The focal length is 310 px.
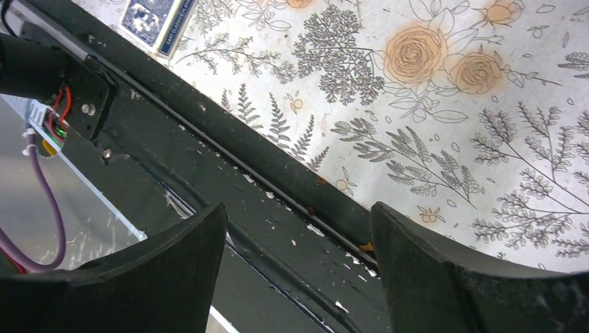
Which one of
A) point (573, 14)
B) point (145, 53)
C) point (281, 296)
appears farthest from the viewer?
point (145, 53)

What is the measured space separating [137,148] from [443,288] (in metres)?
0.322

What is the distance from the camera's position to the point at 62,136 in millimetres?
379

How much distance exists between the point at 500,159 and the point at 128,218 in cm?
33.6

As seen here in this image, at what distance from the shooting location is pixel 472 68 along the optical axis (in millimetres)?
194

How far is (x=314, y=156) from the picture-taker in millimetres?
239

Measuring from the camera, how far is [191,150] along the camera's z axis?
0.291m

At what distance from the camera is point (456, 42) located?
0.648ft

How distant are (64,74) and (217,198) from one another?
9.83 inches

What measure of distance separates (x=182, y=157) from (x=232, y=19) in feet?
0.441

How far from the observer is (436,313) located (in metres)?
0.077

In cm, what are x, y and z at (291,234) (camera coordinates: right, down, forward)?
(-0.2, 5.5, 24.5)

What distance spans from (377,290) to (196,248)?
0.510 ft

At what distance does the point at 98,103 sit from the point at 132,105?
0.046 meters

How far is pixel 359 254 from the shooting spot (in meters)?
0.225

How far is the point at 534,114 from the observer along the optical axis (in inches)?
7.07

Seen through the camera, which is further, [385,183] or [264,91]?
[264,91]

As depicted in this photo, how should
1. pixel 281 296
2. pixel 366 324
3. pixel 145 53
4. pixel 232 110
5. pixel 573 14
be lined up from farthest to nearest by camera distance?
pixel 145 53
pixel 232 110
pixel 281 296
pixel 366 324
pixel 573 14

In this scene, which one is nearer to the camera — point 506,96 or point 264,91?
point 506,96

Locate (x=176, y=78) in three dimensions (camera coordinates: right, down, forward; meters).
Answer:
(-0.118, -0.088, 0.307)

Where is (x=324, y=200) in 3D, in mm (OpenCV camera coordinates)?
(23, 26, 238)

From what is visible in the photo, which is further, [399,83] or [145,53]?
[145,53]

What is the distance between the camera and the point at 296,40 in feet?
0.807
